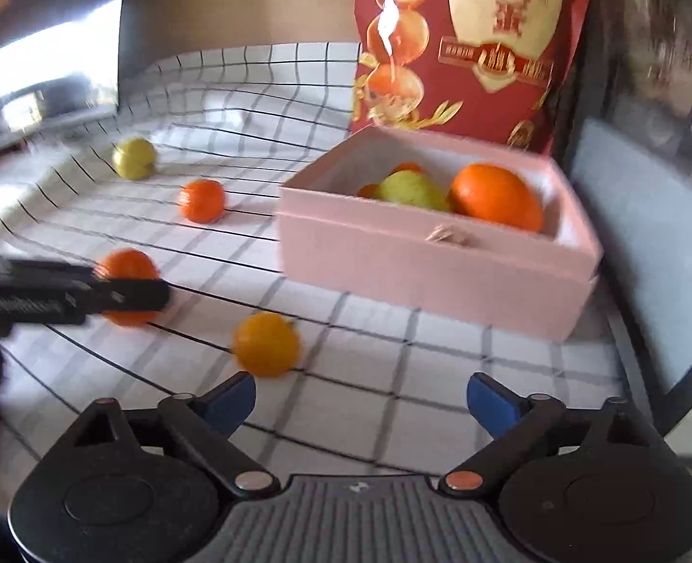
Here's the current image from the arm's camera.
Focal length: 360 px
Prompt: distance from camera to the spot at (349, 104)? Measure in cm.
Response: 47.2 cm

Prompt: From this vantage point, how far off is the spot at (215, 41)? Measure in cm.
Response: 46.9 cm

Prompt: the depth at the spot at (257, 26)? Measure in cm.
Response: 44.0 cm

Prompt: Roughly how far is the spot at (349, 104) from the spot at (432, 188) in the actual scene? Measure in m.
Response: 0.298 m

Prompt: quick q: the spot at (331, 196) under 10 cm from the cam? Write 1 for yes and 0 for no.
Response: 0

